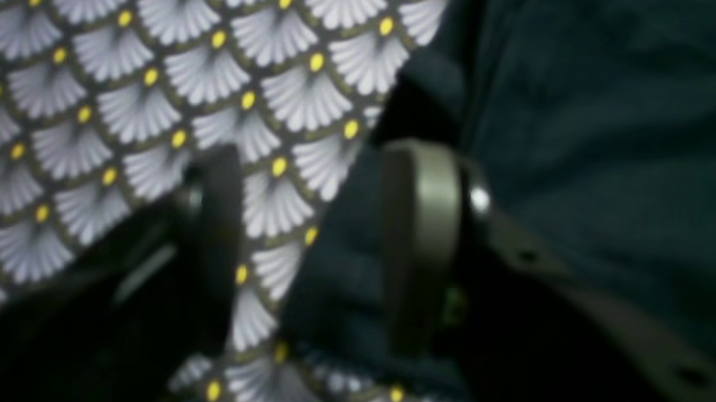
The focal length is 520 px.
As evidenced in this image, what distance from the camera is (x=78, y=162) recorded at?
0.181 metres

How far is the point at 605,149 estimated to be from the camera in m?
0.167

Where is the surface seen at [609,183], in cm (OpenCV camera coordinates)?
(7.8, -0.5, 16.7)

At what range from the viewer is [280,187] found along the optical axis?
17.7 centimetres

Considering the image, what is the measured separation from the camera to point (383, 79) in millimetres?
183

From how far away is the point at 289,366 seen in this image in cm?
16.7

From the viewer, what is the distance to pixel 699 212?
6.49 inches

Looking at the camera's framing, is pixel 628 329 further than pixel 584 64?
No

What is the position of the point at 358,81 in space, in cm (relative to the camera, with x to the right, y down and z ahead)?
(0.0, -4.2, 18.3)

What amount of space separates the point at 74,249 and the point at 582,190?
0.564 feet

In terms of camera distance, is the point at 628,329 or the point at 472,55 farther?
the point at 472,55

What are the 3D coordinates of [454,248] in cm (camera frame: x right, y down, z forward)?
(1.6, 0.8, 9.1)

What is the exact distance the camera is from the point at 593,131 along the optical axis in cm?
16.7

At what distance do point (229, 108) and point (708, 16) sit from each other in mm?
160

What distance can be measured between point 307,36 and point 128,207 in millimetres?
88

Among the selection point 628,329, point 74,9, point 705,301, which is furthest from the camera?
point 74,9

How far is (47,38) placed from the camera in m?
0.190

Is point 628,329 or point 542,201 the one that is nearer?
point 628,329

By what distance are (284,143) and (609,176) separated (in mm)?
105

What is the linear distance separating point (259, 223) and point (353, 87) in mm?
58

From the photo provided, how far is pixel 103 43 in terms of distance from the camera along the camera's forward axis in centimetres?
18.9

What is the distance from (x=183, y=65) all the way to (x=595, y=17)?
0.461ft

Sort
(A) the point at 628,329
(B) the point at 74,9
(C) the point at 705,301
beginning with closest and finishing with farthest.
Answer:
1. (A) the point at 628,329
2. (C) the point at 705,301
3. (B) the point at 74,9
